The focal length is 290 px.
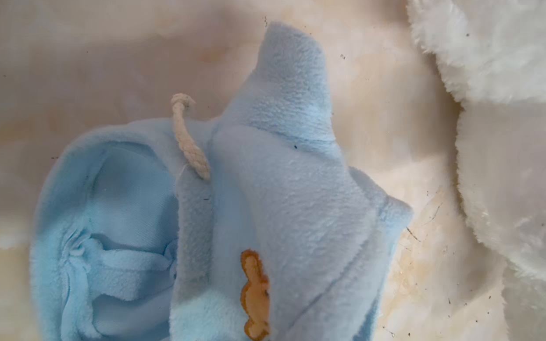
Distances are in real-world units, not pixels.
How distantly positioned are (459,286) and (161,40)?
29.7 centimetres

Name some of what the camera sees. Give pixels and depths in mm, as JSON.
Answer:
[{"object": "bear", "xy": [543, 153], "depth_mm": 172}]

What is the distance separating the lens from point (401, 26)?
0.670 ft

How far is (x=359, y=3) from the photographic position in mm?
191

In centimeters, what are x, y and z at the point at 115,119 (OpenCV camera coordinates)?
(-7.7, -2.3, 14.9)

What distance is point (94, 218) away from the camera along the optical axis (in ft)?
0.461

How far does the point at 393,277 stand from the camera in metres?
0.227

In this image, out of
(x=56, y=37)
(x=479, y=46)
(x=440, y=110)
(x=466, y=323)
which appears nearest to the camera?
(x=56, y=37)

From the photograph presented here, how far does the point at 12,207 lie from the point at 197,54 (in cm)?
10.9

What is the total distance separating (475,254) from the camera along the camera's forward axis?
26.2 cm

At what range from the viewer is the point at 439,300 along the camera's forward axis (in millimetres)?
250

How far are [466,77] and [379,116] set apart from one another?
5.7cm

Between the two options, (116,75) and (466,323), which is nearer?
(116,75)

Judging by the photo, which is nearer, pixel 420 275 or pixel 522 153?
pixel 522 153

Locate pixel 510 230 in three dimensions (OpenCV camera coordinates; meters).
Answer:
(0.162, 0.039, 0.192)

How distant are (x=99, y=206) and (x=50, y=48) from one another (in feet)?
0.225

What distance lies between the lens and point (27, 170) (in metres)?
0.139

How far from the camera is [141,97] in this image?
0.152 metres
